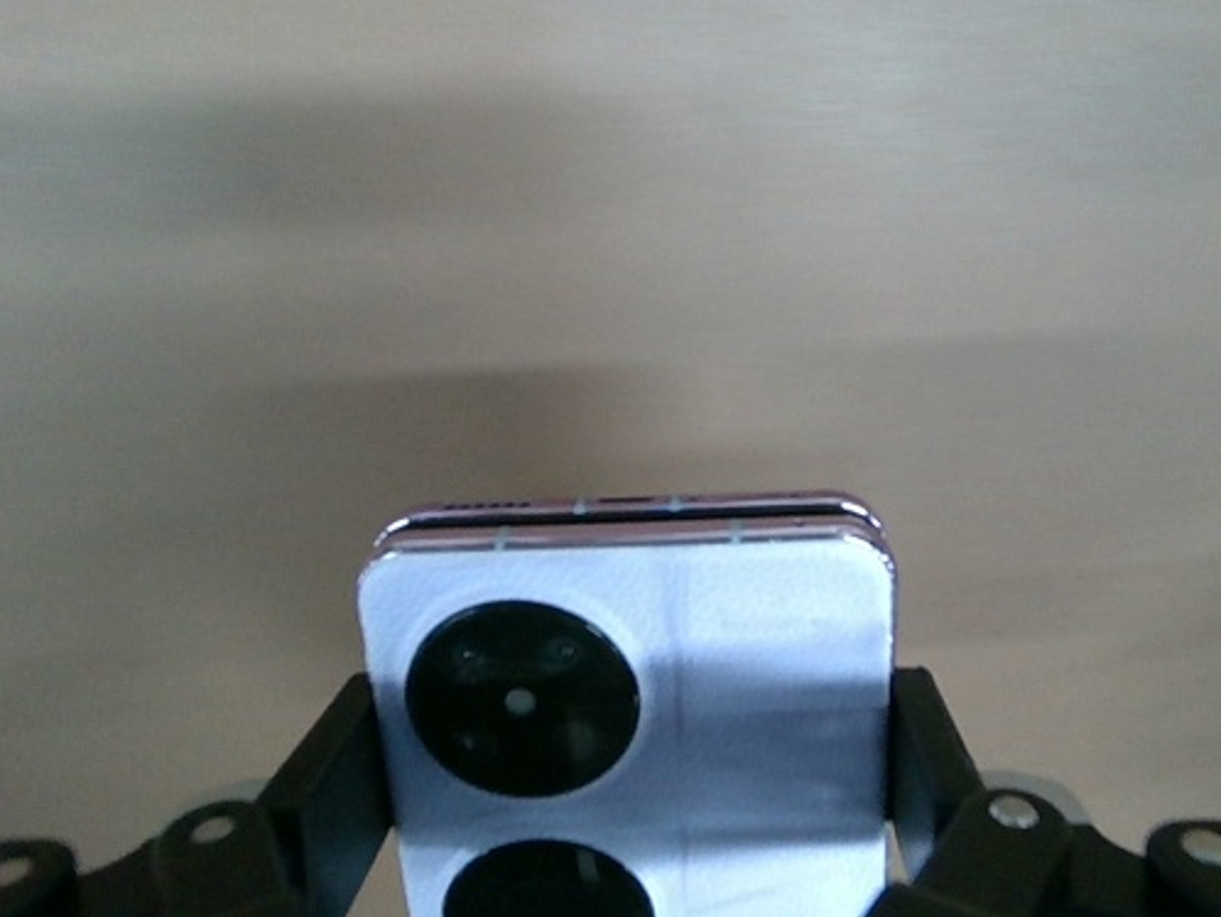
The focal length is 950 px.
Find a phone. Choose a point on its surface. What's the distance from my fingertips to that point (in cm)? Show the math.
Where the fingertips would meet: pixel (642, 697), depth ≈ 16.4 cm
Phone: pixel (631, 692), depth ≈ 13.3 cm
Ahead = object depth − fingertip depth = 13.3 − 16.4 = -3.1 cm
Right of the fingertips ≈ 0.0 cm
Down from the fingertips ≈ -1.2 cm
Distance = √(ahead² + right² + down²) = √((-3.1)² + 0.0² + (-1.2)²) = 3.3 cm
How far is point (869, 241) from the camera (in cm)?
24.8
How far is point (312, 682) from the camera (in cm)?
26.5
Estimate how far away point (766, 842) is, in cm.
14.1
